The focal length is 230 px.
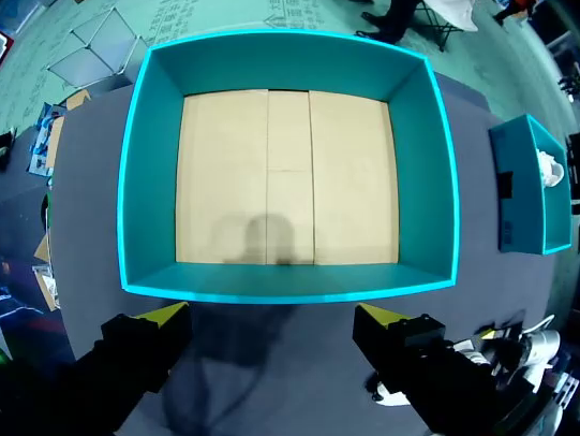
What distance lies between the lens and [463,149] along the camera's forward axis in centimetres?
36.2

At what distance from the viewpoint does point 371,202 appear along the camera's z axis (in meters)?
0.336

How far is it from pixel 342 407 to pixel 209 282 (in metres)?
0.390

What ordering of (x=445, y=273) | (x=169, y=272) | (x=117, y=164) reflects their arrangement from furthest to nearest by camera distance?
1. (x=117, y=164)
2. (x=169, y=272)
3. (x=445, y=273)

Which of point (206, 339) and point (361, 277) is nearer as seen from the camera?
point (361, 277)

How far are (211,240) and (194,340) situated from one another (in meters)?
0.182

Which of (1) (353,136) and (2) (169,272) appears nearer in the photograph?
(2) (169,272)

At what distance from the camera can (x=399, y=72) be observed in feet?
0.830

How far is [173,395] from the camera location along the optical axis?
31.4 cm

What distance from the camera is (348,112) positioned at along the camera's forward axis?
33.6 centimetres

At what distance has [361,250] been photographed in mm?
333

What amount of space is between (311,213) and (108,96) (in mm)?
495

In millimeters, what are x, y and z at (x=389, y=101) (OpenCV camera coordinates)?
(175, -204, 333)

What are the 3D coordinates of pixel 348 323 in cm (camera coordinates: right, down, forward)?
(9.9, 17.4, 33.9)

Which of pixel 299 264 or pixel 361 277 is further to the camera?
pixel 299 264

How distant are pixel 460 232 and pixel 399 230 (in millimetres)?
163

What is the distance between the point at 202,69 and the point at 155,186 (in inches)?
7.02

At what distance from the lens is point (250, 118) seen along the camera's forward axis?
326 mm

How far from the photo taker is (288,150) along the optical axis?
12.97 inches

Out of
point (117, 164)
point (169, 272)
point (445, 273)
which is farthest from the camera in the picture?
point (117, 164)

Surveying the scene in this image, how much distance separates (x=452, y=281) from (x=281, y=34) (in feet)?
1.149

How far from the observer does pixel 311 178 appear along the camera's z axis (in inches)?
13.02

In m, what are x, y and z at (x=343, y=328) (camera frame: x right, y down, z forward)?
(0.090, 0.181, 0.339)
